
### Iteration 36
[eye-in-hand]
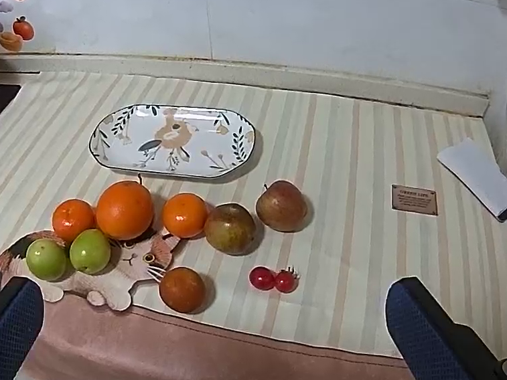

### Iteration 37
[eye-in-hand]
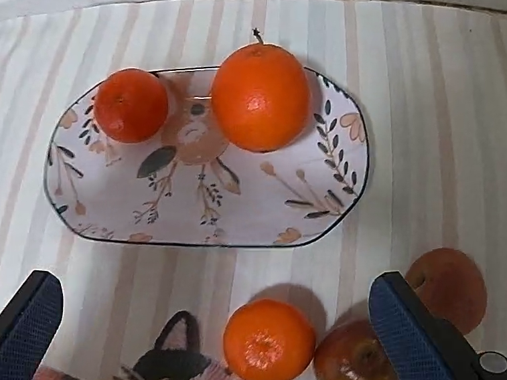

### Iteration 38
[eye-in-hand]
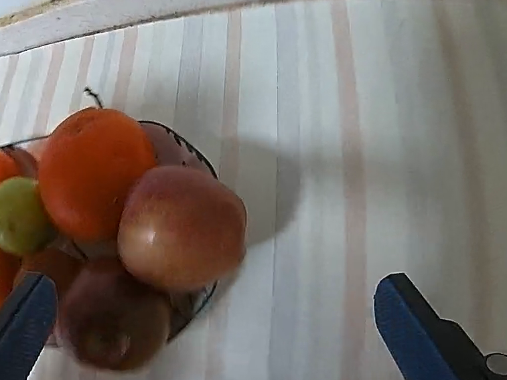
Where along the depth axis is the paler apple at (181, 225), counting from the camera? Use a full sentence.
Relative to the camera, the paler apple at (181, 225) sits at a depth of 18.9 cm.
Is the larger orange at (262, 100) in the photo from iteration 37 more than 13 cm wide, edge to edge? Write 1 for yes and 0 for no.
0
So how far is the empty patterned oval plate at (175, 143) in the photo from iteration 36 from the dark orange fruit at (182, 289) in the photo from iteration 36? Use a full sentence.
The distance separating the empty patterned oval plate at (175, 143) in the photo from iteration 36 and the dark orange fruit at (182, 289) in the photo from iteration 36 is roughly 29.5 cm.
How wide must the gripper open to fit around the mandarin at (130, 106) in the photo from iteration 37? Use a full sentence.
To grasp the mandarin at (130, 106) in the photo from iteration 37, the gripper must open about 6.4 cm.
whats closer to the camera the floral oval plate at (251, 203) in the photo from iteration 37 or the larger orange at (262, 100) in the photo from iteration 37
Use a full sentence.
Of the floral oval plate at (251, 203) in the photo from iteration 37 and the larger orange at (262, 100) in the photo from iteration 37, the lower depth value goes to the larger orange.
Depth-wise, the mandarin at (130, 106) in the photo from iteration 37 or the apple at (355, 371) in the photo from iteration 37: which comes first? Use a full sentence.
Checking the mandarin at (130, 106) in the photo from iteration 37 against the apple at (355, 371) in the photo from iteration 37, the one with less depth is the apple.
